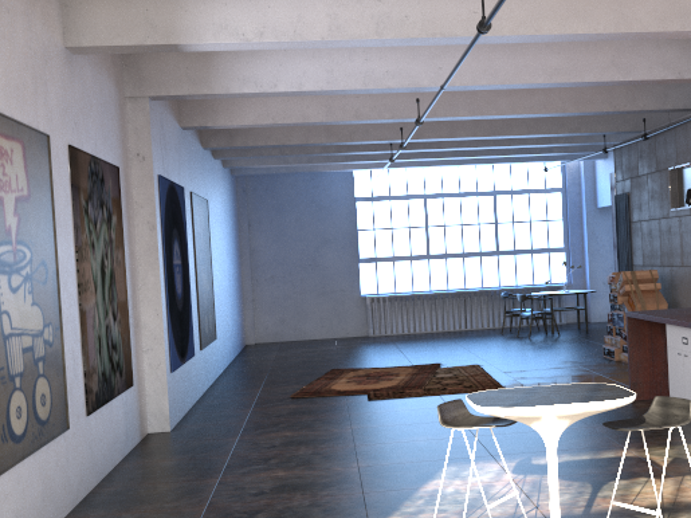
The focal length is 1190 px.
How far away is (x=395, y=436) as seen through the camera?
36.7ft

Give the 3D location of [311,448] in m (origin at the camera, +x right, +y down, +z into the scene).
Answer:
(-0.30, 1.72, 10.84)

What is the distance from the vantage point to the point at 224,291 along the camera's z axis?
819 inches

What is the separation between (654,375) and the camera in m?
12.5

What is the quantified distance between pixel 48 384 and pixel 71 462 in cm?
85

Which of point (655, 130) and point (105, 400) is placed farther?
point (655, 130)

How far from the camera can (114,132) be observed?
467 inches

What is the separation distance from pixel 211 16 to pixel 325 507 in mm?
4048

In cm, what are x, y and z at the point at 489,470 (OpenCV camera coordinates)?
(111, 164, 911)

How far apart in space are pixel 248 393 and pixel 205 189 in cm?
396

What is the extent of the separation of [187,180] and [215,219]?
393cm

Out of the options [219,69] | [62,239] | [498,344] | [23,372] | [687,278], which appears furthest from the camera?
[498,344]

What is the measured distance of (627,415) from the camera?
1143 cm

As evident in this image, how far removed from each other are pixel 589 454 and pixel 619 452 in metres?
0.24

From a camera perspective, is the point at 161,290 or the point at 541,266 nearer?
the point at 161,290

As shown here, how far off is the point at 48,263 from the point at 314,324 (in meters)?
17.2

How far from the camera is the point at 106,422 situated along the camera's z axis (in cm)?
1045

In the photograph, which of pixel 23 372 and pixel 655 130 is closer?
pixel 23 372

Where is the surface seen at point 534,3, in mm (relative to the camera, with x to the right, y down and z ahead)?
(1562, -2121, 9800)

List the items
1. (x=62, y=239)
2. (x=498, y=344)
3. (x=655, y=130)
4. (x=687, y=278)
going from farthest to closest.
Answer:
(x=498, y=344) > (x=655, y=130) > (x=687, y=278) > (x=62, y=239)

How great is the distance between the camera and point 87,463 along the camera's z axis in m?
9.55

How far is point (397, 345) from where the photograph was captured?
22497 mm

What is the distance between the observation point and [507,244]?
2594 centimetres
